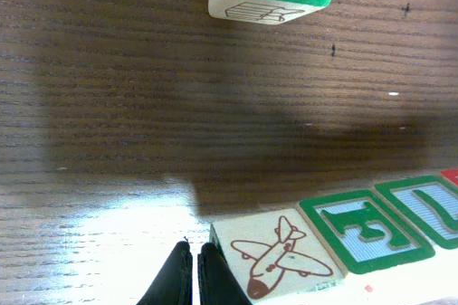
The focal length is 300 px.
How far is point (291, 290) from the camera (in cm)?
7.7
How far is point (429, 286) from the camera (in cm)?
8.7
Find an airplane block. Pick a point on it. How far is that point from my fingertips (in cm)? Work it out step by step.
Where the fingertips would meet: at (193, 257), depth ≈ 9.5 cm
Airplane block: at (270, 7), depth ≈ 8.9 cm
Ahead = object depth - fingertip depth = 8.9 - 9.5 = -0.6 cm
Right of the fingertips ≈ 2.3 cm
Down from the fingertips ≈ -7.8 cm
Total distance = √(ahead² + right² + down²) = √((-0.6)² + 2.3² + (-7.8)²) = 8.2 cm
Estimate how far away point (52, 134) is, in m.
0.104
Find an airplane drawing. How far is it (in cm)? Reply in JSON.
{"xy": [278, 258], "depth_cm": 8.5}
